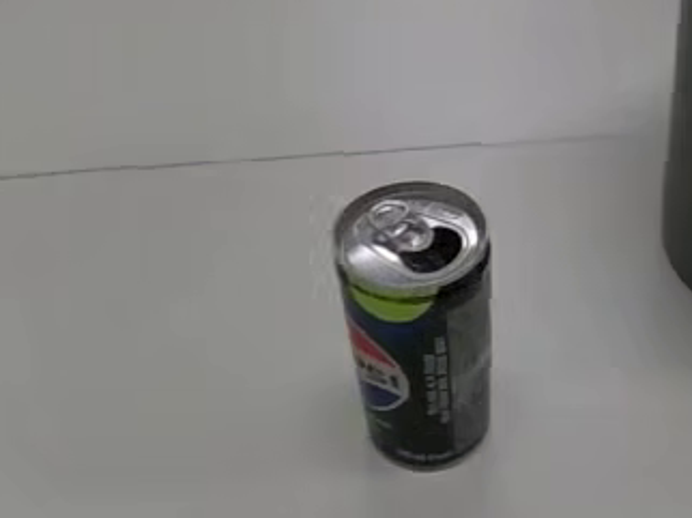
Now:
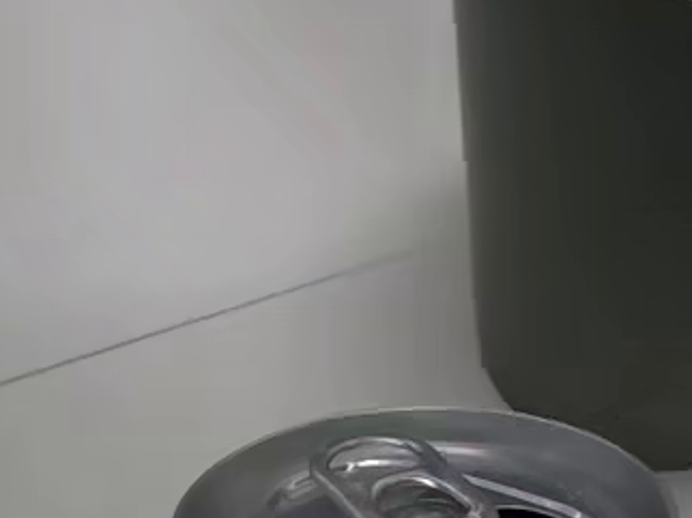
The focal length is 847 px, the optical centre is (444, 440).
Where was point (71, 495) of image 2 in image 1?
[281, 242]
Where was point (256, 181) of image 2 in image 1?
[509, 61]
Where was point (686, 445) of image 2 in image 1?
out of view
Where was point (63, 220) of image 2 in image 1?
[344, 60]
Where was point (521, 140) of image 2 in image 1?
out of view
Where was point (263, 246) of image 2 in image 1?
[497, 107]
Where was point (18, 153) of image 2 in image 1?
[327, 10]
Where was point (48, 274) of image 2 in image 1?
[319, 93]
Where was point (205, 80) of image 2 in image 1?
out of view
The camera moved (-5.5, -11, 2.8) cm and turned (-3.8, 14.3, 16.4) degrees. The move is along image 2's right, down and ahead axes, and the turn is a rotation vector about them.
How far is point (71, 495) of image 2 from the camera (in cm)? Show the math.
In image 1: (281, 242)
Lens distortion: small
With the camera's turn undone = (281, 242) rotated by (3.8, -14.3, -16.4) degrees = (-22, 253)
Shift in y = 253 − 495 = -242 px
Pixels from centre = 253 − 440 = -187 px
Depth = (focal length × move down − pixels from centre × move ahead) ÷ shift = (847 × (-11) − (-187) × 2.8) ÷ (-242) = (-9317 − (-523.6)) ÷ (-242) = -8793.4 ÷ (-242) = 36.3 cm
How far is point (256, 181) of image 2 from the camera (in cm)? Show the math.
In image 1: (509, 61)
Lens distortion: small
With the camera's turn undone = (509, 61) rotated by (3.8, -14.3, -16.4) degrees = (171, 8)
Shift in y = 8 − 181 = -173 px
Pixels from centre = 8 − 440 = -432 px
Depth = (focal length × move down − pixels from centre × move ahead) ÷ shift = (847 × (-11) − (-432) × 2.8) ÷ (-173) = (-9317 − (-1209.6)) ÷ (-173) = -8107.4 ÷ (-173) = 46.9 cm
